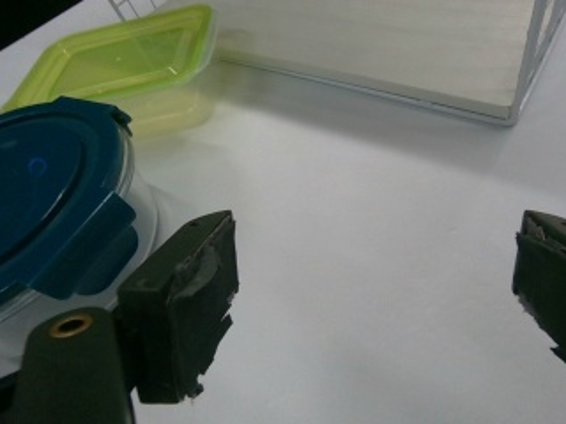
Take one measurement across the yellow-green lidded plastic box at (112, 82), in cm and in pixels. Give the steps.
Physical span ≈ 15.7 cm
Opposite edges: (3, 106), (209, 62)
Span in the image = √((209 − 3)² + (106 − 62)²) = 211 px
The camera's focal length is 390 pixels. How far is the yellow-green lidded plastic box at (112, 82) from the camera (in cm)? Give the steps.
Depth = focal length × physical span / span in the image = 390 × 15.7 / 211 = 29.0 cm
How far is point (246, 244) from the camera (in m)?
0.23
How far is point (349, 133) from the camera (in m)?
0.27
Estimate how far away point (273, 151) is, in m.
0.27
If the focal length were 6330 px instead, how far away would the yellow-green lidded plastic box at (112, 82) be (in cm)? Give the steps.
Depth = focal length × physical span / span in the image = 6330 × 15.7 / 211 = 471.0 cm
